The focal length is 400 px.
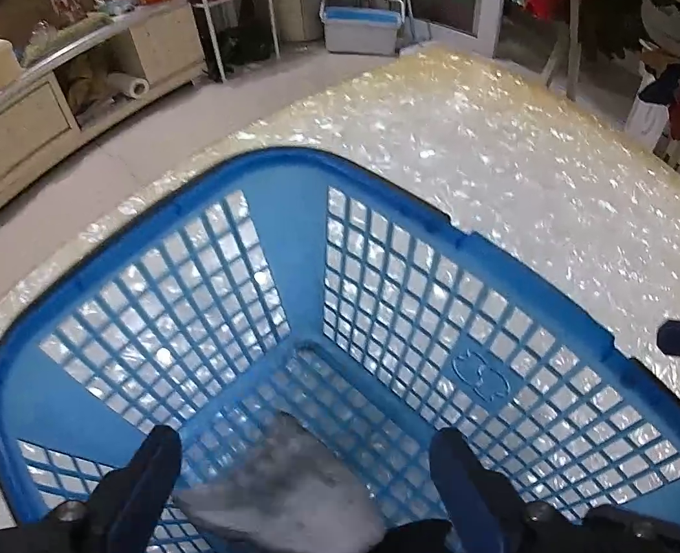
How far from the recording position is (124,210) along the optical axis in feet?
1.143

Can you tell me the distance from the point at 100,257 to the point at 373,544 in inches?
6.28

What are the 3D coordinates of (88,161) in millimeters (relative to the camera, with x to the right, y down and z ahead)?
(-875, -439, 1169)

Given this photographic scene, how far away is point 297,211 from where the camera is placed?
18.1 cm

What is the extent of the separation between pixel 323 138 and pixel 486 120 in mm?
204

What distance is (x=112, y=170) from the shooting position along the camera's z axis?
44.24 inches

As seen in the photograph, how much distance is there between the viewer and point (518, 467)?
173 millimetres

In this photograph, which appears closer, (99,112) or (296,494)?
(296,494)

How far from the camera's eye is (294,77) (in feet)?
4.755

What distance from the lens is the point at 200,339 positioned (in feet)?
0.609

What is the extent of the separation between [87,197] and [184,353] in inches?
45.69

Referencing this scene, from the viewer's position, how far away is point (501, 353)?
0.492 feet

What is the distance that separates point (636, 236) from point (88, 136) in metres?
1.568

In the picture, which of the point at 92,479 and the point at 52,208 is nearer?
the point at 92,479

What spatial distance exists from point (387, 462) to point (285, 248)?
0.130 meters

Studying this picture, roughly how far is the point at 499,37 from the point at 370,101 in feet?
5.562

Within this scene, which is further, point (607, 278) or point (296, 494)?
point (607, 278)

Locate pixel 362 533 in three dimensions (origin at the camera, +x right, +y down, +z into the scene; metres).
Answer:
(0.012, 0.107, 0.142)

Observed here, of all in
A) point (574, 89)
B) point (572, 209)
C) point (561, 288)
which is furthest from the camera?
point (574, 89)

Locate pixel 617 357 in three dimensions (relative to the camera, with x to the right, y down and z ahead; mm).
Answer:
(93, 23, 106)

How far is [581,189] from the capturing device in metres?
0.368

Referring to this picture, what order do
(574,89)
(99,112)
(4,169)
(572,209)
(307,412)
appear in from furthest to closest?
(99,112), (4,169), (574,89), (572,209), (307,412)

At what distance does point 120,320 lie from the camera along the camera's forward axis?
140mm
